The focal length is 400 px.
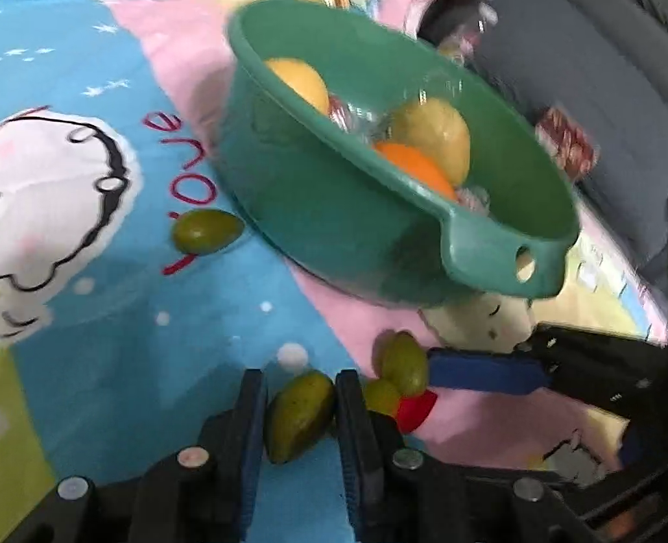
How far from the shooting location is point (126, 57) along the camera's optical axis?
212 mm

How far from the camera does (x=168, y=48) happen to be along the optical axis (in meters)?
0.234

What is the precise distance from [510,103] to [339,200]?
0.729 meters

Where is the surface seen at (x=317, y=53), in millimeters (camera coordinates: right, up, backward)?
(-9, 143, -233)

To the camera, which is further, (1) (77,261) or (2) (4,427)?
(1) (77,261)

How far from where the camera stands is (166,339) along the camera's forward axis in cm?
12.7

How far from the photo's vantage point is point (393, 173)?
0.112m

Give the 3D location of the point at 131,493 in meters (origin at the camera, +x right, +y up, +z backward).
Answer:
(-0.043, -0.048, -0.068)

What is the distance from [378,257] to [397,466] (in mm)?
80

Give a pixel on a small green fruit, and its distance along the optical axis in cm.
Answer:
(298, 422), 10.7 cm

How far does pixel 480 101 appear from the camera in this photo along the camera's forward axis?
256 millimetres

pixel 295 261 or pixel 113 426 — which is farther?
pixel 295 261

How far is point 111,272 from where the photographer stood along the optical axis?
0.430 feet

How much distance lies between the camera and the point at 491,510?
0.226 ft

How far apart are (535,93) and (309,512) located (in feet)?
2.594

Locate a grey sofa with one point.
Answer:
(642, 52)

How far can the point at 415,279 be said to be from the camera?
14.7cm

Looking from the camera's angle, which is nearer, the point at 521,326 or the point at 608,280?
the point at 521,326

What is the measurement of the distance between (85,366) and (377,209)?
0.353ft

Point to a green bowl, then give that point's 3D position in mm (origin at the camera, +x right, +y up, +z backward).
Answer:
(357, 241), at (8, 11, -140)
